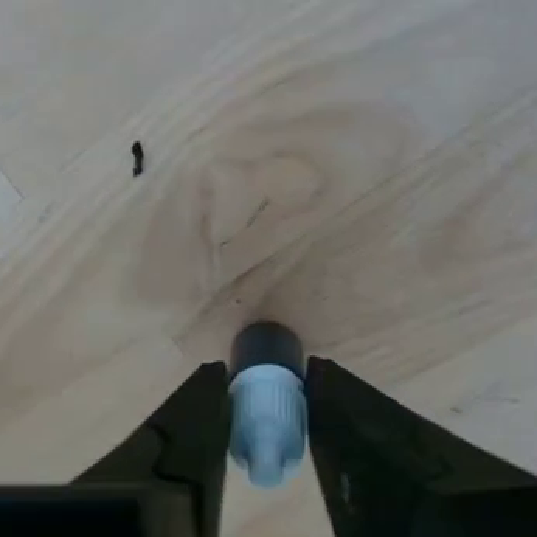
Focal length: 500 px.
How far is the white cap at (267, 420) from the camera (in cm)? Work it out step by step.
Actual size ~ 2.3 cm
Edge pixels: (267, 365), (267, 486)
Size in the image = 486 - 365 = 121 px
Depth = focal length * actual size / size in the image = 500 * 2.3 / 121 = 9.5 cm
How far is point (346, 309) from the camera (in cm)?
12.7
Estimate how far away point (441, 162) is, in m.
0.114
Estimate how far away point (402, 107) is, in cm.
11.2
